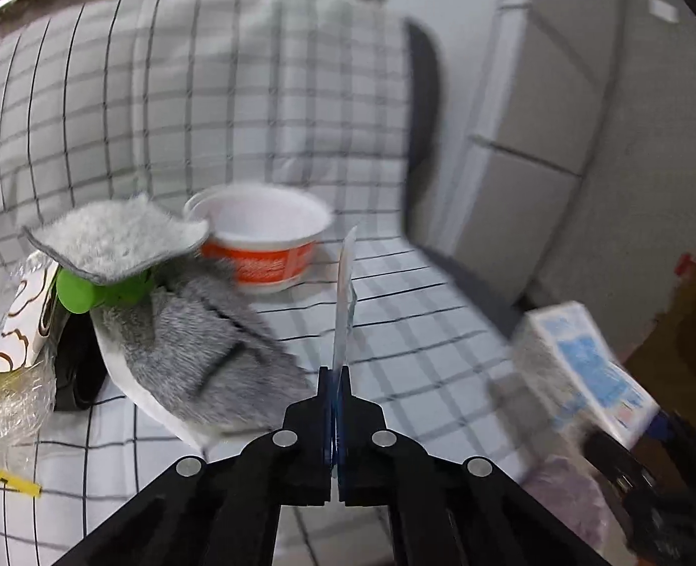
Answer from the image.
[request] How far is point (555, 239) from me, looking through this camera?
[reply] 835 millimetres
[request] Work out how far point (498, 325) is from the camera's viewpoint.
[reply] 301 millimetres
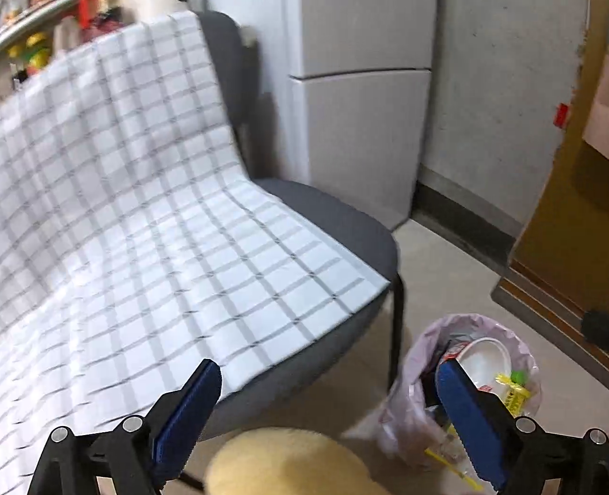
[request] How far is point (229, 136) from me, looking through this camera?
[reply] 473 millimetres
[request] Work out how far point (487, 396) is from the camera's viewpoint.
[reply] 72 millimetres
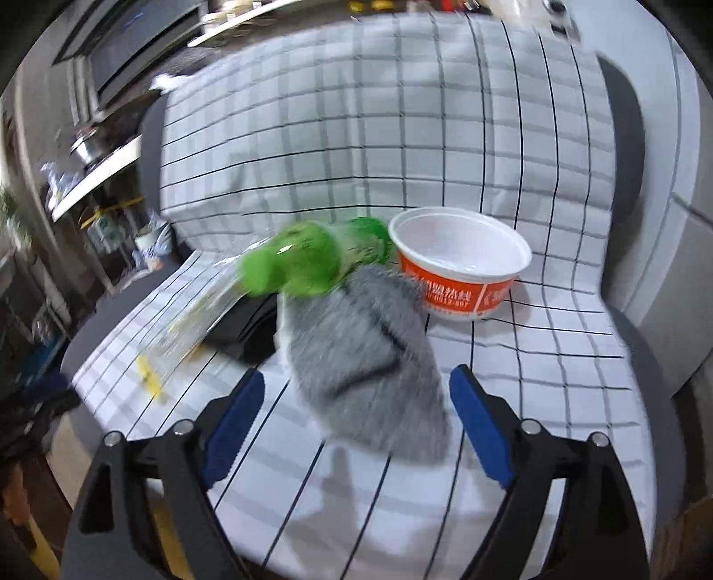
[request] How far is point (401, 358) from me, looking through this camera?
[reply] 160 millimetres
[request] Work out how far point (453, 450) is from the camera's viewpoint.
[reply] 159 millimetres
